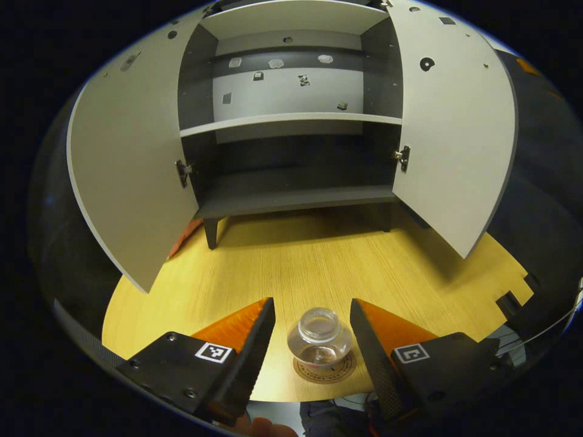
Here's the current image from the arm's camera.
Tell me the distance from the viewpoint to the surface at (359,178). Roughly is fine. ~45 cm
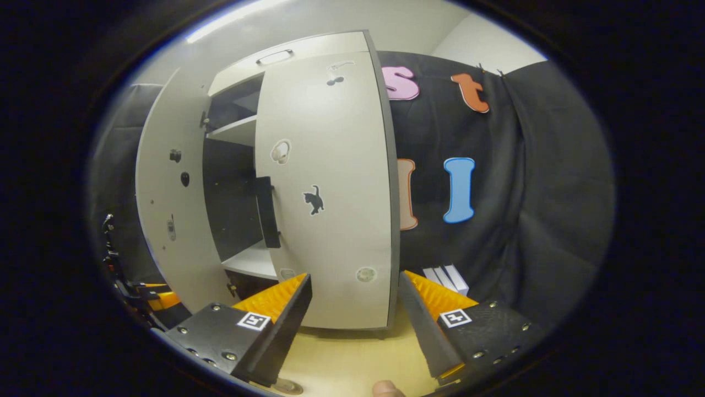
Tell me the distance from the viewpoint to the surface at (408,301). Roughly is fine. ~11 cm
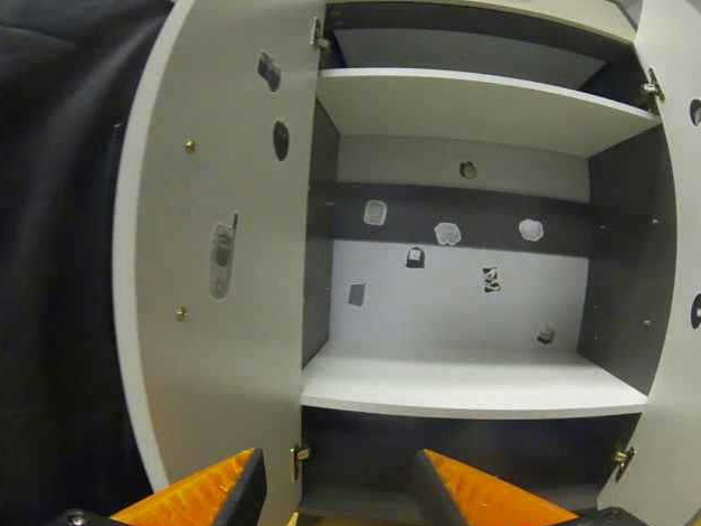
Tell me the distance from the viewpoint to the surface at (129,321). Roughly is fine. ~14 cm
